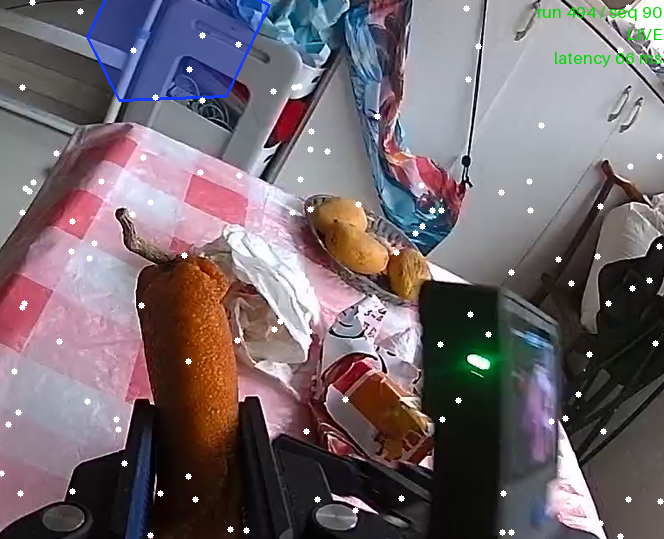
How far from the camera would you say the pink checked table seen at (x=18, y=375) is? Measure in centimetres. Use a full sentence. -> The scene depth at the pink checked table seen at (x=18, y=375) is 20.5 centimetres.
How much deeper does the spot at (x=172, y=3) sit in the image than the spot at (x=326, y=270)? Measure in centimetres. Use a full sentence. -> With the spot at (x=326, y=270) set to zero depth, the spot at (x=172, y=3) sits at 61.4 centimetres.
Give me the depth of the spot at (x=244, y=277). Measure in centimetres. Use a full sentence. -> From where the picture was taken, the spot at (x=244, y=277) is about 29.4 centimetres away.
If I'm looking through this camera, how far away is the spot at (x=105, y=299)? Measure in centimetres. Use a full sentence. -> In camera coordinates, the spot at (x=105, y=299) has a depth of 27.8 centimetres.
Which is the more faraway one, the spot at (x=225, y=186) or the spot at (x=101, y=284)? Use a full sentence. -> Looking at the spot at (x=225, y=186) and the spot at (x=101, y=284), the one further back is the spot at (x=225, y=186).
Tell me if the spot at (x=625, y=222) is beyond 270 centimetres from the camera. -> No
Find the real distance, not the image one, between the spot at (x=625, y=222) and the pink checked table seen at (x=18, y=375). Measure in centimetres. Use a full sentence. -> Measured in 3D, the distance from the spot at (x=625, y=222) to the pink checked table seen at (x=18, y=375) is 152.0 centimetres.
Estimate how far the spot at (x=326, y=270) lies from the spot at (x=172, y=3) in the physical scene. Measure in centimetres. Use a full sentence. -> From the spot at (x=172, y=3) to the spot at (x=326, y=270) it is 92.4 centimetres.
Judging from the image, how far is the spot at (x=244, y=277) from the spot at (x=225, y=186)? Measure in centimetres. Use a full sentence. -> The distance of the spot at (x=244, y=277) from the spot at (x=225, y=186) is about 19.9 centimetres.
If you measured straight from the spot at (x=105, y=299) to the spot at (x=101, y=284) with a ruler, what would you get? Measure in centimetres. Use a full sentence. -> The vector from the spot at (x=105, y=299) to the spot at (x=101, y=284) has a length of 1.3 centimetres.
